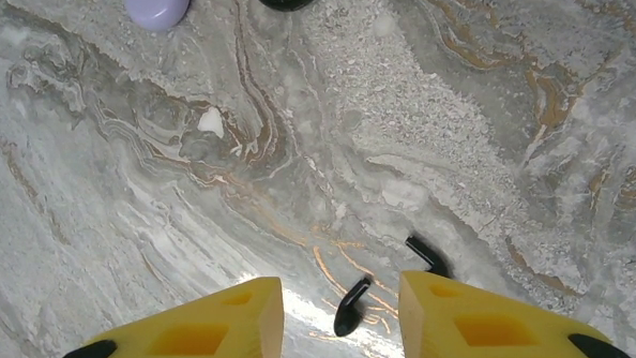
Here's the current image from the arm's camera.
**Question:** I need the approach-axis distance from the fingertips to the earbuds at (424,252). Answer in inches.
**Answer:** 4 inches.

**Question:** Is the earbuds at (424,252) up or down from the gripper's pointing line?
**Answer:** Down.

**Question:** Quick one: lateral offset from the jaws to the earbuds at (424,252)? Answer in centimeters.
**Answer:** 4 centimeters right.

